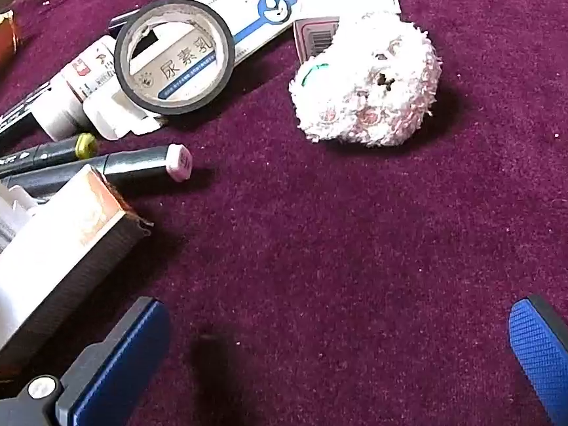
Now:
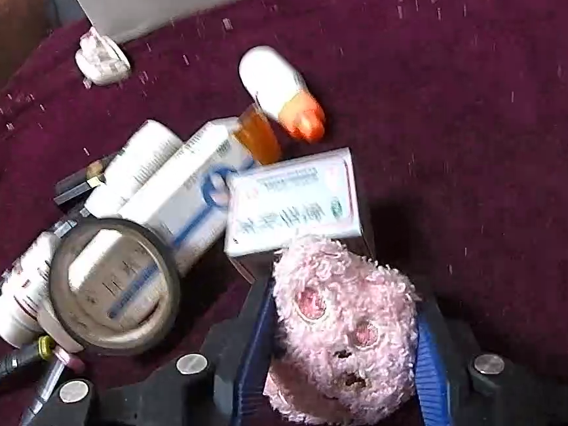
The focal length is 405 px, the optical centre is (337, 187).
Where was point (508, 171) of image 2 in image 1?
[505, 32]
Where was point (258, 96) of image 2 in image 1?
out of view
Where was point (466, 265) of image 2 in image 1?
[470, 75]
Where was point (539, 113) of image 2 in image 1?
[533, 6]
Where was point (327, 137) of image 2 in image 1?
out of view
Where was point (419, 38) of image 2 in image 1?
out of view
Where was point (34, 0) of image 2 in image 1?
out of view
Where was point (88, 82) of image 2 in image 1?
out of view
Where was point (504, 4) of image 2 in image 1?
out of view
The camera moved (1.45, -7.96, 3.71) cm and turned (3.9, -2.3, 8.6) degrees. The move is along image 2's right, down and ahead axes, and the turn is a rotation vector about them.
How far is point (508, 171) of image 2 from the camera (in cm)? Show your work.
Same point in image 1: (505, 32)
Lens distortion: too large to triangulate
Estimated depth ~ 16.4 cm
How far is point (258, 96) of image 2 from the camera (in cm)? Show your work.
Same point in image 1: out of view, so can't triangulate
Estimated depth ~ 21.4 cm
